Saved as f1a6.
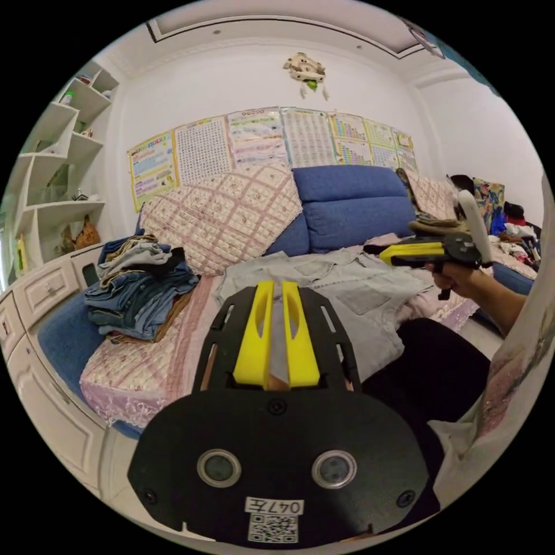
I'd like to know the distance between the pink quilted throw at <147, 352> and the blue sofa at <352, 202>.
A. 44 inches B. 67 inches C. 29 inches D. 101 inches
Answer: B. 67 inches
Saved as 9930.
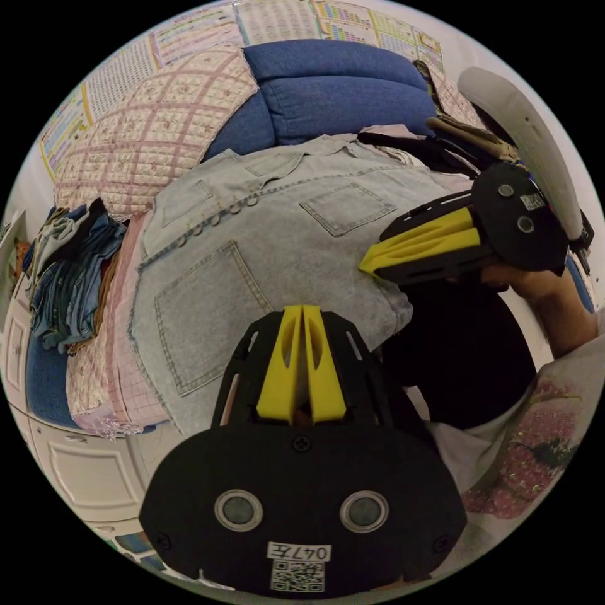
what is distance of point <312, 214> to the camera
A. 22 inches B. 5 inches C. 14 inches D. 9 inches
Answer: C. 14 inches
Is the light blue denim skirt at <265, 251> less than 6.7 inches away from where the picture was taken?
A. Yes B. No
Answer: B. No
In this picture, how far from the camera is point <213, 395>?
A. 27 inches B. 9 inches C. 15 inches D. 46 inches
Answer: B. 9 inches
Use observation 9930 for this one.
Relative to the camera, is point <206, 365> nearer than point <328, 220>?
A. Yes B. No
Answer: A. Yes
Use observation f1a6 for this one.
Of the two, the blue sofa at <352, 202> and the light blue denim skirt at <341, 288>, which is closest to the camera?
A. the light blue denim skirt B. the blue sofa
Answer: A. the light blue denim skirt
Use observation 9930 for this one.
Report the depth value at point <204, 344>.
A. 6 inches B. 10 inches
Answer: B. 10 inches
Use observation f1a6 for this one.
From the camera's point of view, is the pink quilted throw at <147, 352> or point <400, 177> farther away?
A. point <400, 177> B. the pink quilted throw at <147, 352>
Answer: A. point <400, 177>
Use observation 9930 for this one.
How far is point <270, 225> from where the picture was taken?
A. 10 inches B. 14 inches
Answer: B. 14 inches
